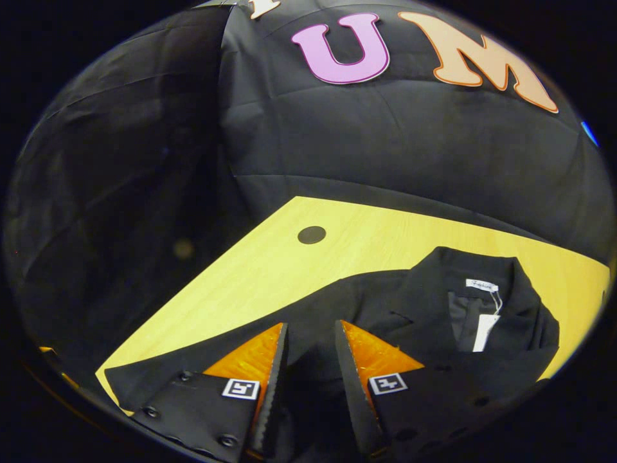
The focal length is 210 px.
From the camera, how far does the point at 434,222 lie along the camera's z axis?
0.322m

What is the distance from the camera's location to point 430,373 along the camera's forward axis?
0.057 metres

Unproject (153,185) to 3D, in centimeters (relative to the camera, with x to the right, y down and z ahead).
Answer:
(-54.4, -20.3, 59.0)

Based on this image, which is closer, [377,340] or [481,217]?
[377,340]

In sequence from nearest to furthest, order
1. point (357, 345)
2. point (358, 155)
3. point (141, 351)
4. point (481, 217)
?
1. point (357, 345)
2. point (141, 351)
3. point (481, 217)
4. point (358, 155)

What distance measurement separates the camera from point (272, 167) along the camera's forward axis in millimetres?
770

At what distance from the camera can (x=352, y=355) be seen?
0.295 feet

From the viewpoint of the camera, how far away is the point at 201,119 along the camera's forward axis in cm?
66.7

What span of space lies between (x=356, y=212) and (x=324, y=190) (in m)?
0.304

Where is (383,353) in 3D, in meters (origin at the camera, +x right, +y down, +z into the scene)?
(0.040, 0.071, 0.088)

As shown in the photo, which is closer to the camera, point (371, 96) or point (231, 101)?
point (371, 96)

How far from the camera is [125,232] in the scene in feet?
1.656

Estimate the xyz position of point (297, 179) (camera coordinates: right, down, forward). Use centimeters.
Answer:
(-3.8, -21.0, 72.5)

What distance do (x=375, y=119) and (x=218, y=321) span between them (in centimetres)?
59.3

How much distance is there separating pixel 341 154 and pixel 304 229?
354mm

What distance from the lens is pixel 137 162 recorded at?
1.669 ft

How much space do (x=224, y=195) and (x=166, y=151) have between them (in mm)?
373

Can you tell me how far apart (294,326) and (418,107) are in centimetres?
55.2

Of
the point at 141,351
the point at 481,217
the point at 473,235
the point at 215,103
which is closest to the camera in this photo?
the point at 141,351

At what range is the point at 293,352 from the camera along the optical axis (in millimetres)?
176

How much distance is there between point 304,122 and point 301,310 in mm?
627

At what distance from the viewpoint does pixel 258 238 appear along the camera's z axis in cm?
36.1

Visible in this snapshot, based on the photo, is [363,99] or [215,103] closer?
[363,99]
